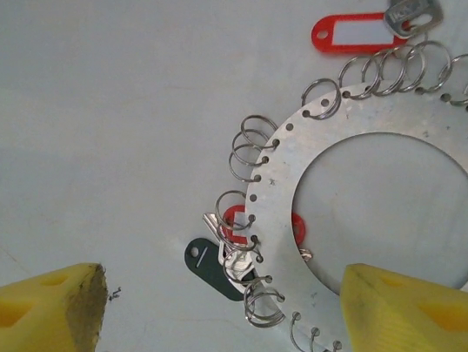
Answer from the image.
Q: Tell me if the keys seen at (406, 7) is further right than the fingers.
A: yes
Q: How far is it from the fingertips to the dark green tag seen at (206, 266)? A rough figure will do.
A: 5 in
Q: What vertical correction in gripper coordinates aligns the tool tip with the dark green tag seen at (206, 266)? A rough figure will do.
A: 3 in down
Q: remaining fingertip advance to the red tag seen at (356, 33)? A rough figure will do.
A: 5 in
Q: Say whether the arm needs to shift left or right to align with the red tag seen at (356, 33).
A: right
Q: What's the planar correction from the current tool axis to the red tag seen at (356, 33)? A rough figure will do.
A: 3 in right, 2 in up
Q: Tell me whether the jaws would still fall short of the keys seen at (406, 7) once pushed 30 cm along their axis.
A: no
